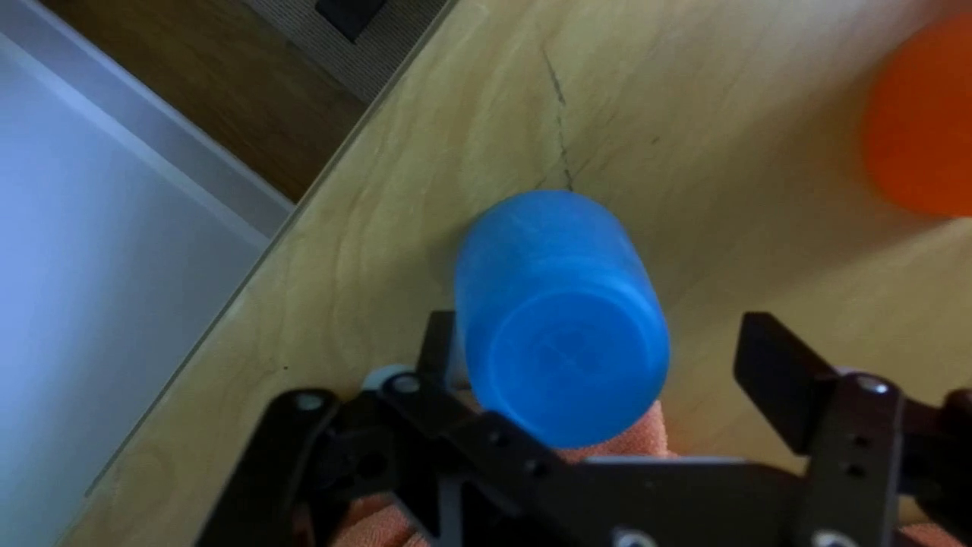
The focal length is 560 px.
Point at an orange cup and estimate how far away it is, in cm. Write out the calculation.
Position in the image: (923, 122)
Edges: (915, 33), (915, 212)
Size in pixels = 212 - 33 = 179 px
Physical size ≈ 6.6 cm
Distance = focal length · physical size / size in pixels = 560 · 6.6 / 179 = 20.6 cm
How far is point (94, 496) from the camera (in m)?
0.264
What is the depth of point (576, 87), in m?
0.212
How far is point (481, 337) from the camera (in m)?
0.151
